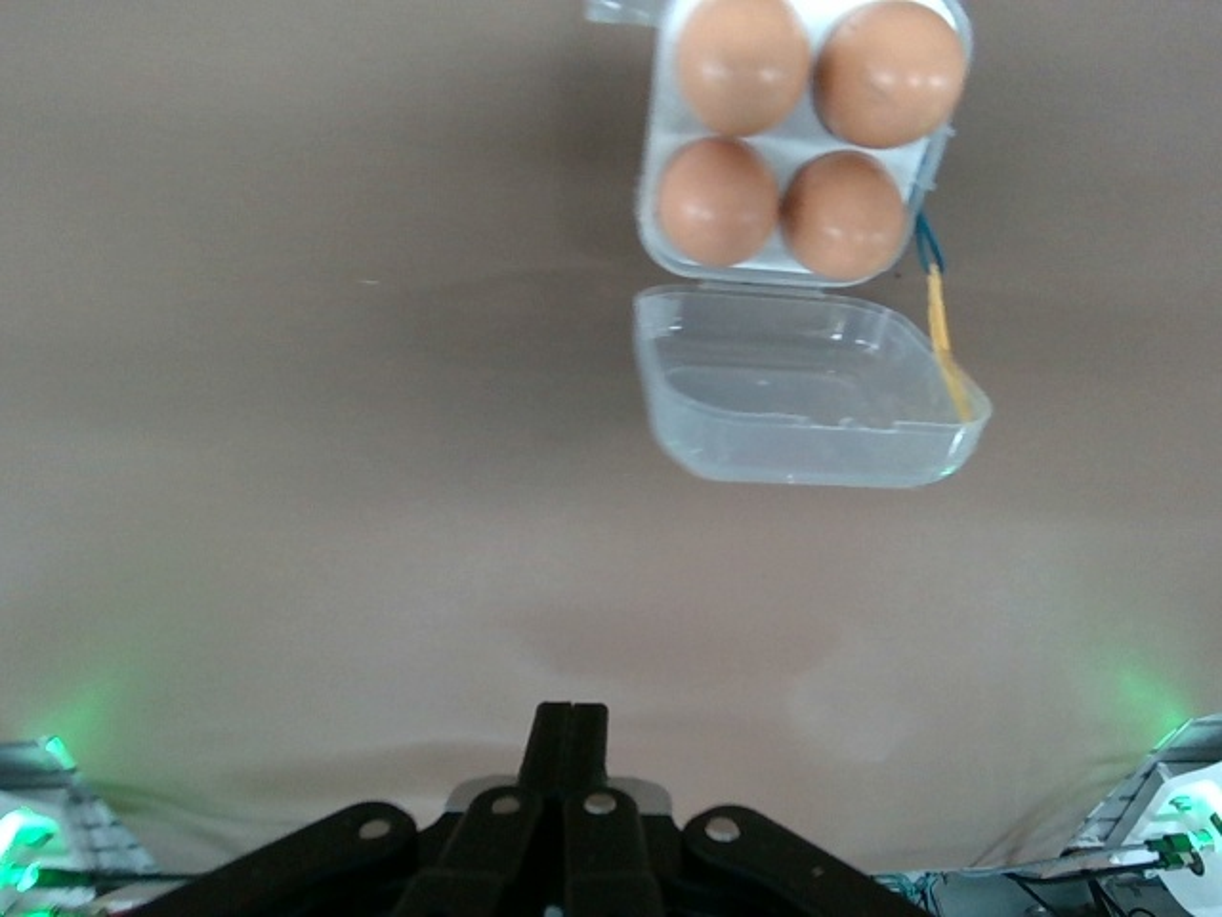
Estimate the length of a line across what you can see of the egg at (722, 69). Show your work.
Physical size ≈ 4.0 cm
Edge pixels: (674, 69), (810, 69)
Size in pixels = 810 − 674 = 136 px
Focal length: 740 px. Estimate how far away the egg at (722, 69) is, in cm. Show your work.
Depth = focal length × physical size ÷ size in pixels = 740 × 4.0 ÷ 136 = 21.8 cm
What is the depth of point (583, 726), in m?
0.148
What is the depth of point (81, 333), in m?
0.313
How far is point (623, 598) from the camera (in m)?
0.444
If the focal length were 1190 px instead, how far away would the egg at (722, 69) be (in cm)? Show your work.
Depth = focal length × physical size ÷ size in pixels = 1190 × 4.0 ÷ 136 = 35.0 cm
